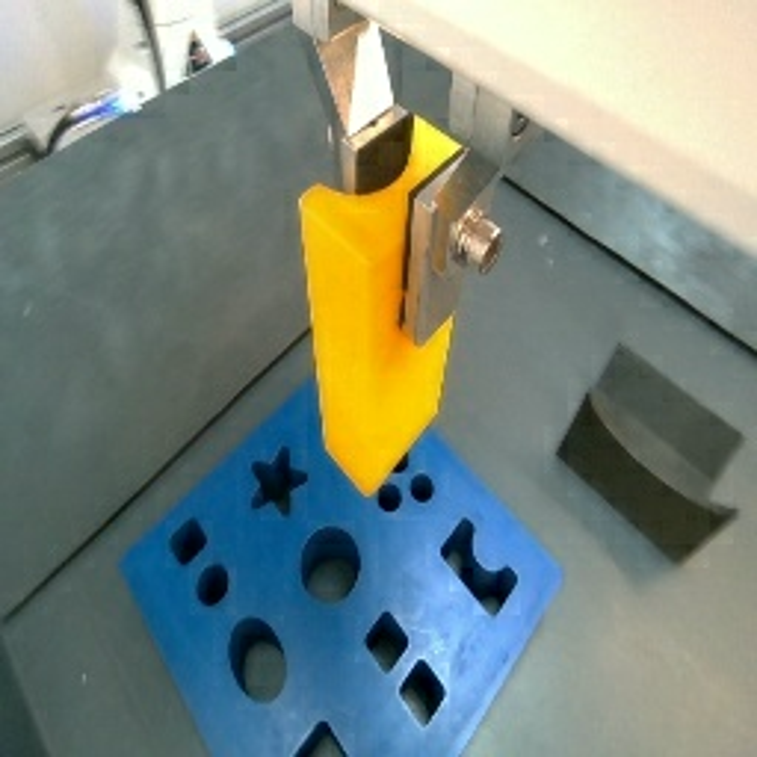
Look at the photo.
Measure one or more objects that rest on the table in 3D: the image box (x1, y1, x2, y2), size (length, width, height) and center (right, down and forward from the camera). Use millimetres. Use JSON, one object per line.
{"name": "black curved block", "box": [559, 346, 742, 559], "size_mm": [118, 107, 63], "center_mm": [243, 40, 410]}

